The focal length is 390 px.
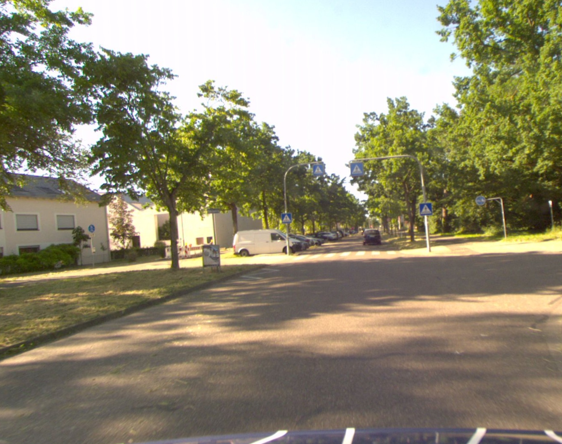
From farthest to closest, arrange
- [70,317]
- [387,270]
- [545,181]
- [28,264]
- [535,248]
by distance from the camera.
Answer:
[28,264] → [545,181] → [535,248] → [387,270] → [70,317]

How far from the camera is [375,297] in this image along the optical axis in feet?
28.8

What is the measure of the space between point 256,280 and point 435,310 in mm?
8776

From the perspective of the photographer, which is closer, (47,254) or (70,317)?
(70,317)

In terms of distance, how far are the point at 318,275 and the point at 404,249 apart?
14.1 metres

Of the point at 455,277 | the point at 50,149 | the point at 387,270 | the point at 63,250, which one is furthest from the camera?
the point at 63,250

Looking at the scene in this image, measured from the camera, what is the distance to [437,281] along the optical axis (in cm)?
1049

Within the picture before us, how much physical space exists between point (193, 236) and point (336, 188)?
98.7 ft

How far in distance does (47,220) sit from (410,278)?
39.9 metres

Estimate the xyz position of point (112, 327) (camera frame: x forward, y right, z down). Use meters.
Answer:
(8.71, -3.33, 2.20)

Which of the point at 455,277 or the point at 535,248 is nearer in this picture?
the point at 455,277

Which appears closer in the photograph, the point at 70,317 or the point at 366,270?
the point at 70,317

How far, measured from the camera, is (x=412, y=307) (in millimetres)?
7484

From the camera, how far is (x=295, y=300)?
31.1 feet

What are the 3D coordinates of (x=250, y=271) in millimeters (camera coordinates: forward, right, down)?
(18015, -1163, 2238)

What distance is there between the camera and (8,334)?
811cm

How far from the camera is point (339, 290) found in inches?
409

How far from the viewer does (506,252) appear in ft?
56.6

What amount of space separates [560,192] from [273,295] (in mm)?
26615

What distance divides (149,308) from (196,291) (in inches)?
95.4

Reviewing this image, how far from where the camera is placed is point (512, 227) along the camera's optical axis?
97.6 ft

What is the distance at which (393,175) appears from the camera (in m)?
28.3

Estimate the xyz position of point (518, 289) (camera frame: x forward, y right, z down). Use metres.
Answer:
(8.17, 5.59, 1.59)
